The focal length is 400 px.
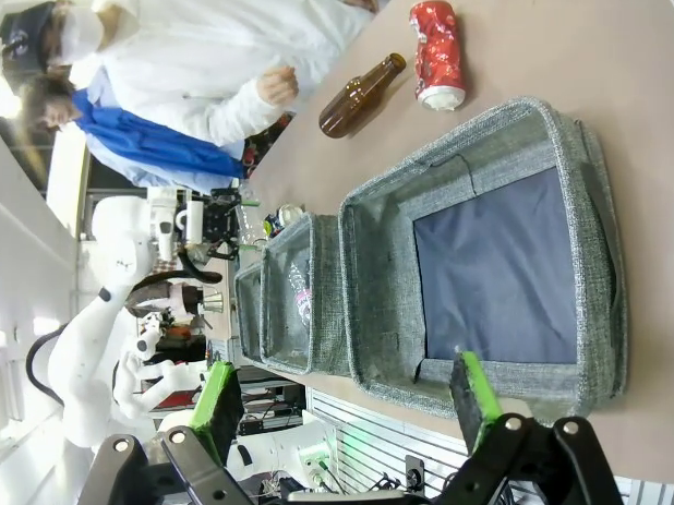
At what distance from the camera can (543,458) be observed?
3.45 inches

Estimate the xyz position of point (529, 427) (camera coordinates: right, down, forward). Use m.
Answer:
(0.055, 0.049, 0.094)

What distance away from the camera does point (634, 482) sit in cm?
29.5

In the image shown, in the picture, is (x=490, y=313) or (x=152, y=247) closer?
(x=490, y=313)

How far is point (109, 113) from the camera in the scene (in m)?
1.10

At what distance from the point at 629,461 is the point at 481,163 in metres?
0.29

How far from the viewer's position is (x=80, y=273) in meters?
4.94

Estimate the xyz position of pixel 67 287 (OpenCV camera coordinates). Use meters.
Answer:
(-3.563, 0.442, 4.338)

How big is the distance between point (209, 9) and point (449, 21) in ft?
1.65

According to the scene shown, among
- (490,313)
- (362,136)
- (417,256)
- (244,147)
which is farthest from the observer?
(244,147)

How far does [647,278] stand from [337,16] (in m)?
0.70

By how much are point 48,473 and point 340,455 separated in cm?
341.9

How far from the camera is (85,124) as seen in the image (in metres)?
1.09

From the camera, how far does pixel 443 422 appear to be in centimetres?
41.4

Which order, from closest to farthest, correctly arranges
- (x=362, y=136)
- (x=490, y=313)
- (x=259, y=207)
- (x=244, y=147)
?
(x=490, y=313), (x=362, y=136), (x=259, y=207), (x=244, y=147)

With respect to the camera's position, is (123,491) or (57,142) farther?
(57,142)

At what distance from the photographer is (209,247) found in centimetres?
79.9

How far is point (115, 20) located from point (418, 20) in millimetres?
599

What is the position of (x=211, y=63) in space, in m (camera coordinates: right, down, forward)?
(-0.255, -0.385, 0.711)

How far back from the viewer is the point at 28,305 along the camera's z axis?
2.95m

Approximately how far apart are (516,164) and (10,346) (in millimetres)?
3654

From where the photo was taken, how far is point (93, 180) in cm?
490.1

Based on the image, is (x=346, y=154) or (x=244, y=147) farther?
(x=244, y=147)
